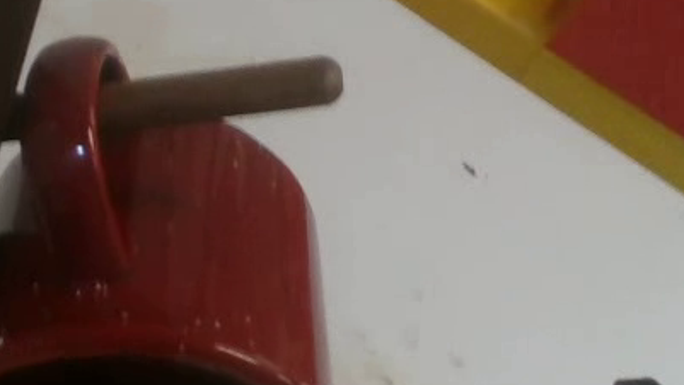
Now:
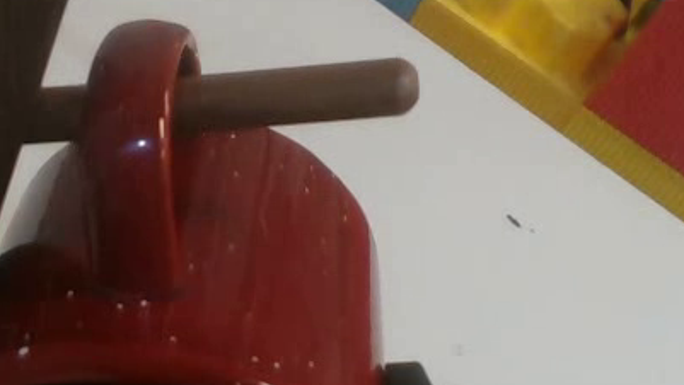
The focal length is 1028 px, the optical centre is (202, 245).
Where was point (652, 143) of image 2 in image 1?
[610, 82]
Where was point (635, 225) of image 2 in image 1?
[586, 167]
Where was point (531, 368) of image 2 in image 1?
[487, 309]
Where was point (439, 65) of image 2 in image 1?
[397, 21]
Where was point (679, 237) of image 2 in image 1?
[629, 177]
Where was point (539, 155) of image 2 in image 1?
[495, 105]
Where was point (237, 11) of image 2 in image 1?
out of view
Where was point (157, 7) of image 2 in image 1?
out of view
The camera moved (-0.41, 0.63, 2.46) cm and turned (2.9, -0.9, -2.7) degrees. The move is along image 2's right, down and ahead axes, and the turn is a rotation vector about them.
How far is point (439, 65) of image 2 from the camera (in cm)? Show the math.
In image 1: (397, 21)
Lens distortion: small
Without the rotation = (397, 21) rotated by (-2.9, 0.9, 2.7) degrees = (421, 84)
Parallax in y = 84 − 65 = 19 px
Pixels from centre = 84 − 245 = -161 px
Depth = (focal length × move down − pixels from centre × move ahead) ÷ parallax = (1028 × 0.63 − (-161) × 2.46) ÷ 19 = (647.64 − (-396.06)) ÷ 19 = 1043.7 ÷ 19 = 54.9 cm
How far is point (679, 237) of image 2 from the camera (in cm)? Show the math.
In image 1: (629, 177)
Lens distortion: small
Without the rotation = (629, 177) rotated by (-2.9, 0.9, 2.7) degrees = (649, 249)
Parallax in x = 649 − 679 = -30 px
Pixels from centre = 649 − 202 = 447 px
Depth = (focal length × move right − pixels from centre × move ahead) ÷ parallax = (1028 × (-0.41) − 447 × 2.46) ÷ (-30) = (-421.48 − 1099.62) ÷ (-30) = -1521.1 ÷ (-30) = 50.7 cm
